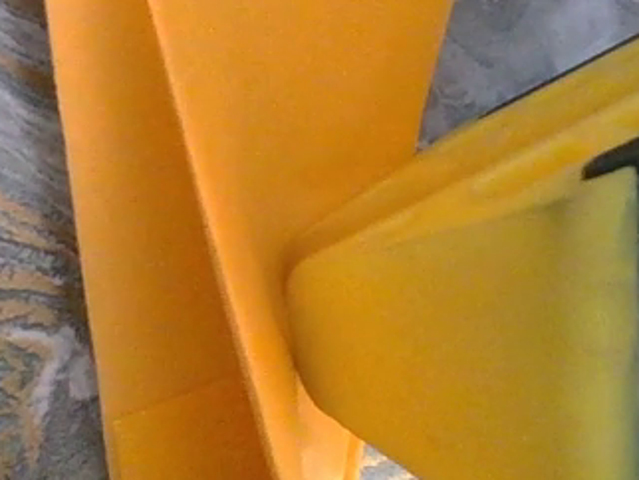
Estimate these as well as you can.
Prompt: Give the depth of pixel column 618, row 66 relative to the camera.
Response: 3.5 in

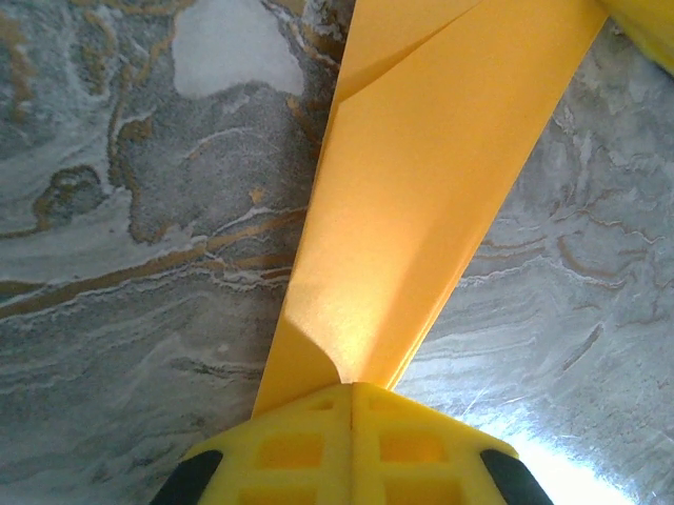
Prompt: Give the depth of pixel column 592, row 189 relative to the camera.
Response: 5.0 in

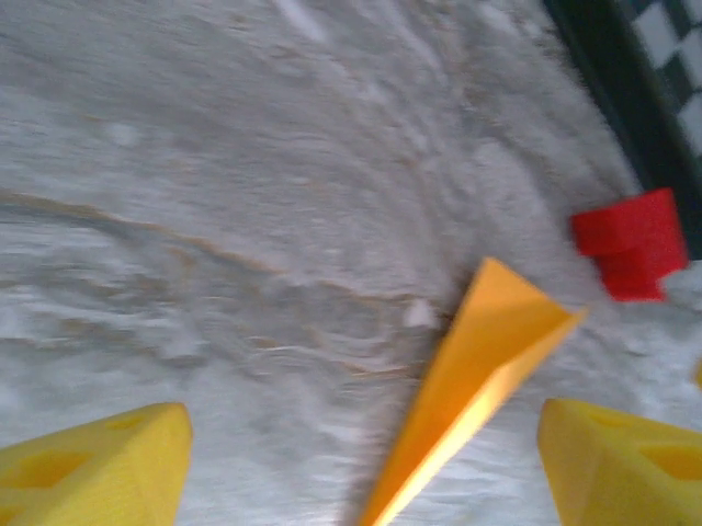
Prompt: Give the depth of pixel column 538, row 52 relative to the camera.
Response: 12.6 in

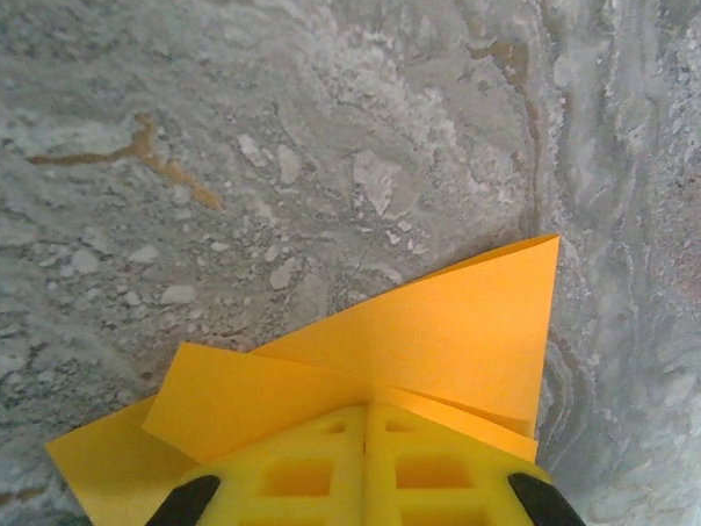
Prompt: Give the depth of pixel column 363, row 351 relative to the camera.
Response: 3.3 in

